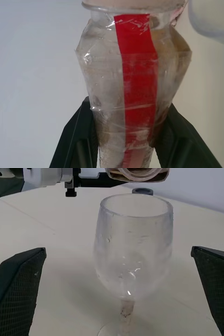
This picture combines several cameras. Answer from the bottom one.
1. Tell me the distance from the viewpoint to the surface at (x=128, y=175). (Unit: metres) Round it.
roughly 0.18 meters
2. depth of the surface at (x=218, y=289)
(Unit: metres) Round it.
roughly 0.09 meters
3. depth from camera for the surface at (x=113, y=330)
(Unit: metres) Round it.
roughly 0.29 meters
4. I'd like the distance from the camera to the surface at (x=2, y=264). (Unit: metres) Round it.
roughly 0.08 meters
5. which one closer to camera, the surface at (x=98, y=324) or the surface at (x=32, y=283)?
the surface at (x=32, y=283)
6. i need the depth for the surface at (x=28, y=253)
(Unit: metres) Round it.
roughly 0.09 meters
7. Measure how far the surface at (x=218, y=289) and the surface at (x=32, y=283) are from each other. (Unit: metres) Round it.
roughly 0.07 meters
